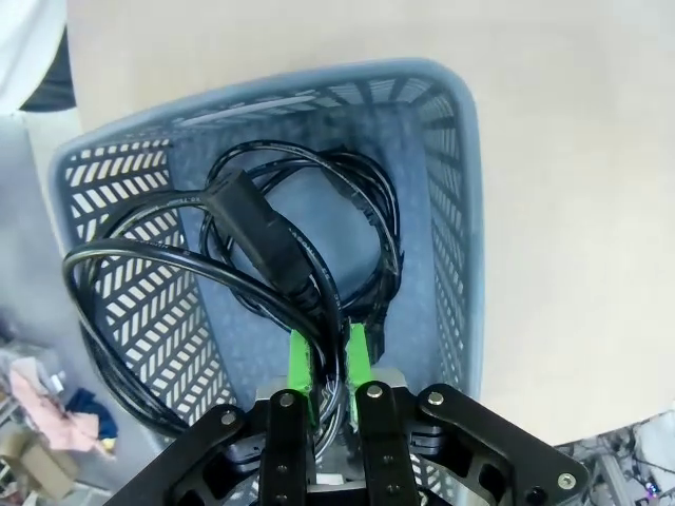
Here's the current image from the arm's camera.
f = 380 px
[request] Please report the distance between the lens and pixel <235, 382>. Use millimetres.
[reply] 360 millimetres.
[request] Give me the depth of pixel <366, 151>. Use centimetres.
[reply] 26.5 centimetres.
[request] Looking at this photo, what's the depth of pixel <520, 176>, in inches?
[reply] 10.2 inches.
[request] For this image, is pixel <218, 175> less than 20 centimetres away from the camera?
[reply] No.
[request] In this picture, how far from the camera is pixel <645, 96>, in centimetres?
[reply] 21.6 centimetres.
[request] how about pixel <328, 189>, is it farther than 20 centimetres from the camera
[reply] Yes.
